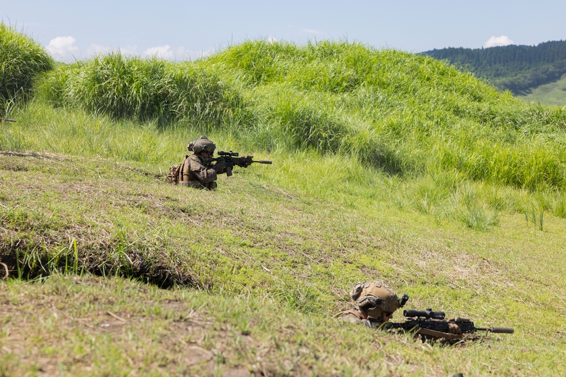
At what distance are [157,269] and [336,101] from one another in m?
11.9

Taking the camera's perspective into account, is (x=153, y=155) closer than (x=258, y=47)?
Yes

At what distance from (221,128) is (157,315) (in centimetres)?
1000

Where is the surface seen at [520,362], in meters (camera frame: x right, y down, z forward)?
(1.73, 1.27, 3.72)

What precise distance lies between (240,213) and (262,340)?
11.1 feet

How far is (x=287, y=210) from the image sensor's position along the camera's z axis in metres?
7.09

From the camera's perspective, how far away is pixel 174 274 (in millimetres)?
4258

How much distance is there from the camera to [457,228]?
8555 millimetres

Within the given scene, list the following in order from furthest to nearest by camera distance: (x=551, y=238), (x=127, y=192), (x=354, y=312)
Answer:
(x=551, y=238)
(x=127, y=192)
(x=354, y=312)

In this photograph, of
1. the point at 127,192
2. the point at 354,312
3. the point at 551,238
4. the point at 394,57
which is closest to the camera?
the point at 354,312

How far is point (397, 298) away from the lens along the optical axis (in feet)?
13.3

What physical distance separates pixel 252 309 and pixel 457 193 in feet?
25.8

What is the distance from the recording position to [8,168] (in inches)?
259

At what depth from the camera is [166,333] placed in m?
2.69

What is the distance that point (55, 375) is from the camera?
2.17 meters

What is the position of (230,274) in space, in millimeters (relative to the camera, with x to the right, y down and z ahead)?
(-473, 774, 4570)

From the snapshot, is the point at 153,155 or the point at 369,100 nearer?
the point at 153,155

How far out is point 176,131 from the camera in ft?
39.0

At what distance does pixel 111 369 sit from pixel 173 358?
299 millimetres

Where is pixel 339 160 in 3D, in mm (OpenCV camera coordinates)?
(1303, -648, 11719)

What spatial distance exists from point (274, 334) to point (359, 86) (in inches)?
585

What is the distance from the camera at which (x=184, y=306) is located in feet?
10.6

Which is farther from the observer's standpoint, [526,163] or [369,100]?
[369,100]
